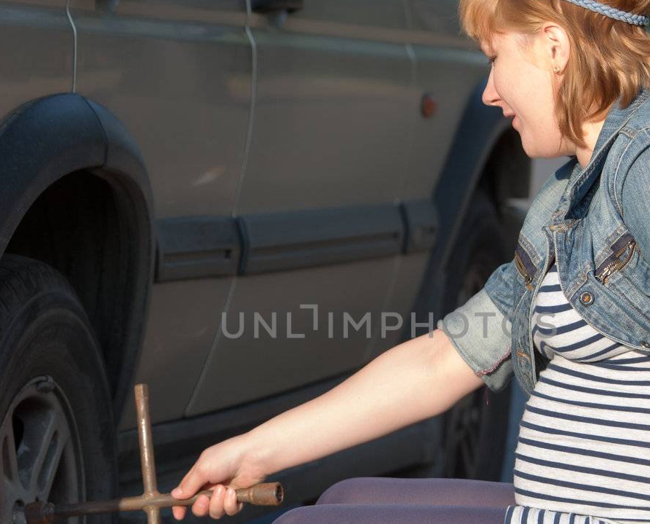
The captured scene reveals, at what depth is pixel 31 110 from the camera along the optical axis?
5530 millimetres

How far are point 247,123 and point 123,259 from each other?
68cm

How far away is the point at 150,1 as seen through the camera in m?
6.30

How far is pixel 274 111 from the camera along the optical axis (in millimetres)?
7140

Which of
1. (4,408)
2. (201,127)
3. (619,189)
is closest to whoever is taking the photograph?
(619,189)

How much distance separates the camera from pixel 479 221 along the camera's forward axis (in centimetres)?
947

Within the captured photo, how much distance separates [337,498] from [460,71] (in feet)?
12.2

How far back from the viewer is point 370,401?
17.8 ft

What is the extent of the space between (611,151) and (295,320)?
302cm

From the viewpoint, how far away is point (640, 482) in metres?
4.76

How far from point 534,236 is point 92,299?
1551mm

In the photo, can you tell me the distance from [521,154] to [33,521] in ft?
13.7

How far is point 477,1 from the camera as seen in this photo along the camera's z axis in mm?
5010

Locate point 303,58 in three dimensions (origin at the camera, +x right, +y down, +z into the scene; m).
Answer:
(-0.05, -0.44, 7.36)

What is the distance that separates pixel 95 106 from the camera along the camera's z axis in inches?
231

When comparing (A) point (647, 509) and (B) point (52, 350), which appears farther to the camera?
(B) point (52, 350)

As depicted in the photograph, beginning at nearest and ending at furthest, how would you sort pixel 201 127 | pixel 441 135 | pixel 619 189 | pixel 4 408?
pixel 619 189
pixel 4 408
pixel 201 127
pixel 441 135

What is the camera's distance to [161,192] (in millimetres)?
6478

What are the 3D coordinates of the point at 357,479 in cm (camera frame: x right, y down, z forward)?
(5, 36, 556)

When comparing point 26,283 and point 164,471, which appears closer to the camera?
point 26,283

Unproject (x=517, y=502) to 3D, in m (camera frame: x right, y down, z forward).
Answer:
(0.29, 0.37, 5.14)

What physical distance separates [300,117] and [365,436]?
2.00 m

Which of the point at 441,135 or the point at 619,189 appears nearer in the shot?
the point at 619,189
